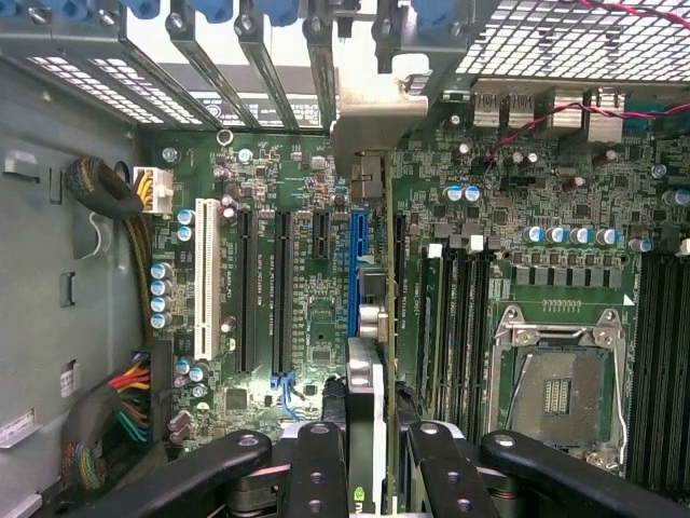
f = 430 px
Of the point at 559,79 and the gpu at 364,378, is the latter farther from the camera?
nope

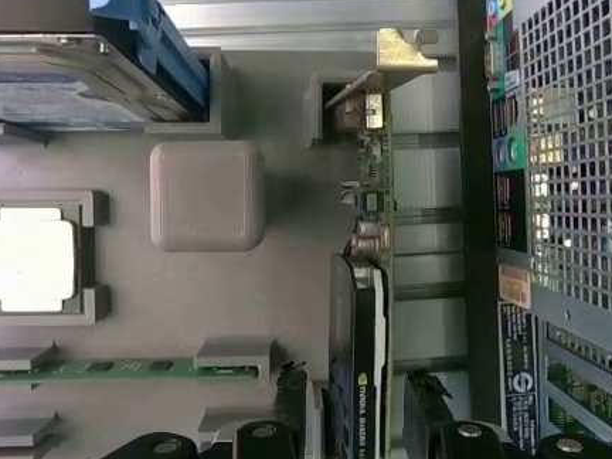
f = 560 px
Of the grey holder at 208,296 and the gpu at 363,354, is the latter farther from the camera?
nope

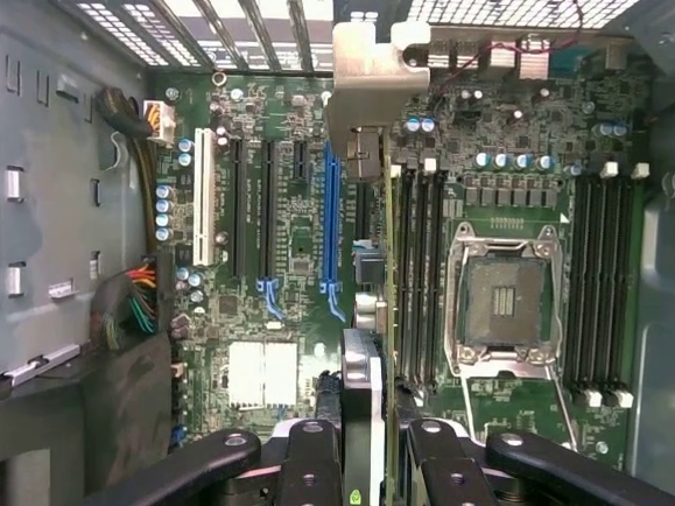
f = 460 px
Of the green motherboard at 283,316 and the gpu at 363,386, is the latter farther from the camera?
nope

